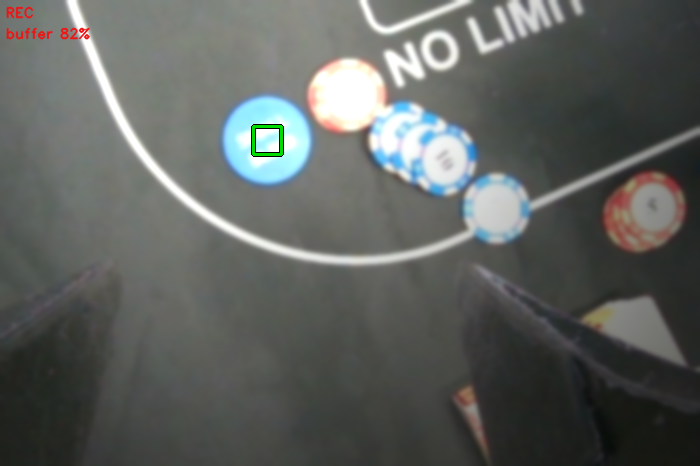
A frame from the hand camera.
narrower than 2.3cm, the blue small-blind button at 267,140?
No
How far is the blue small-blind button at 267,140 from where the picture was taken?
31.5cm
